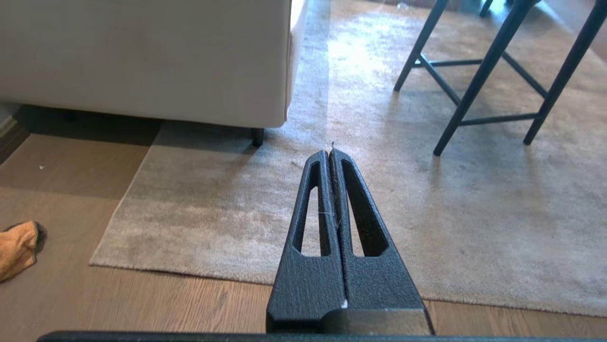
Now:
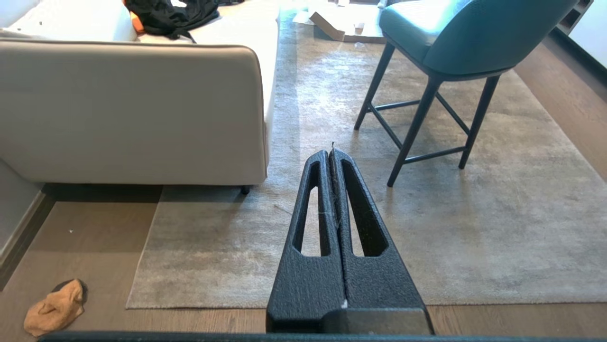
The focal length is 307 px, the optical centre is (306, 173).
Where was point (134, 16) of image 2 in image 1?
out of view
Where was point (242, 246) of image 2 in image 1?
[247, 205]
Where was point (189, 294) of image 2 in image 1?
[171, 255]
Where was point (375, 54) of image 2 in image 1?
[421, 18]
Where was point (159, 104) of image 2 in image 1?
out of view
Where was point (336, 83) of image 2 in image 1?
[374, 42]
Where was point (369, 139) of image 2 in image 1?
[412, 102]
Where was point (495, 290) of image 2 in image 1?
[582, 296]
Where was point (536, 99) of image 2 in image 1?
out of view
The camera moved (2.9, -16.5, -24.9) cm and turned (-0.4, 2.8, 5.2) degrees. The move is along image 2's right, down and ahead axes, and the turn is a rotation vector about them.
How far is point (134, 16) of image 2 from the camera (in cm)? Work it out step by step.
In image 1: out of view, so can't triangulate
Depth ≈ 114.0 cm
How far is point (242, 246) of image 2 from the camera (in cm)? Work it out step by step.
In image 1: (247, 205)
Lens distortion: small
With the camera's turn undone = (247, 205) rotated by (0.4, -2.8, -5.2) degrees = (234, 209)
Shift in y = 209 - 246 = -37 px
Pixels from centre = 209 - 173 = 36 px
Depth = (focal length * move down - pixels from centre * move ahead) / shift = (307 * (-16.5) - 36 * (-24.9)) / (-37) = (-5065.5 - (-896.4)) / (-37) = -4169.1 / (-37) = 112.7 cm
